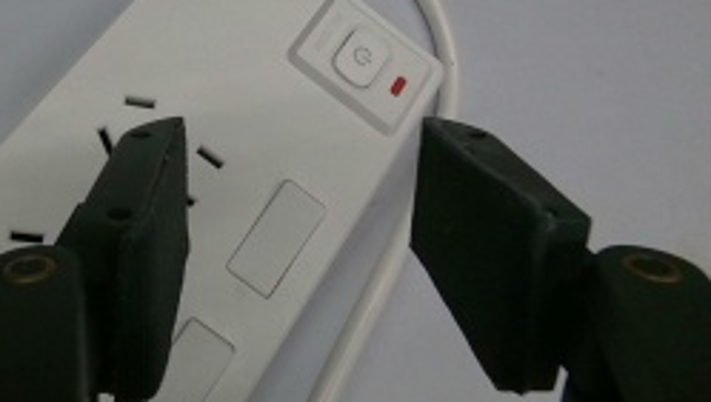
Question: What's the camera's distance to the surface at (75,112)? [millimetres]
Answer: 147 millimetres

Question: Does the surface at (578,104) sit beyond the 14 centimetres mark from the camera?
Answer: Yes

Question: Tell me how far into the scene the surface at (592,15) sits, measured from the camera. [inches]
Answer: 10.0 inches

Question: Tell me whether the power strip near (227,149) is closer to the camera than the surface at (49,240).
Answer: No

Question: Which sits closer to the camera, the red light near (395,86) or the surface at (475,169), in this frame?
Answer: The surface at (475,169)

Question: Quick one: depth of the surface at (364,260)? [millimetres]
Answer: 196 millimetres

